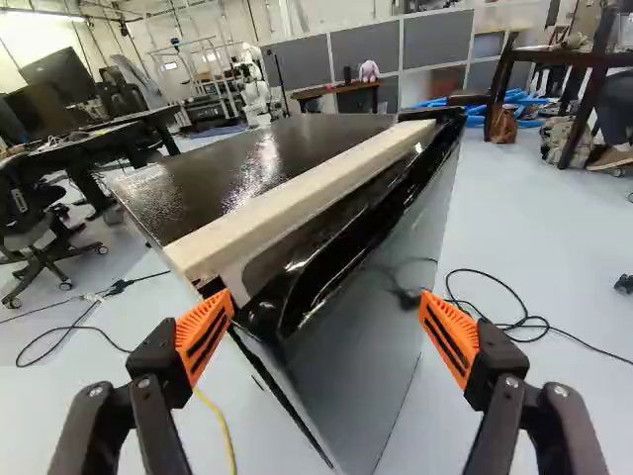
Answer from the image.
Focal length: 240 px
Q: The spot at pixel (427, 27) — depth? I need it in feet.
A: around 8.7 ft
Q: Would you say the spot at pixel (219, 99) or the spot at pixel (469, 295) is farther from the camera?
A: the spot at pixel (219, 99)
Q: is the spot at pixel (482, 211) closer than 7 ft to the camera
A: yes
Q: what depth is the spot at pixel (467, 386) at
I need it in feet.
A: around 0.4 ft
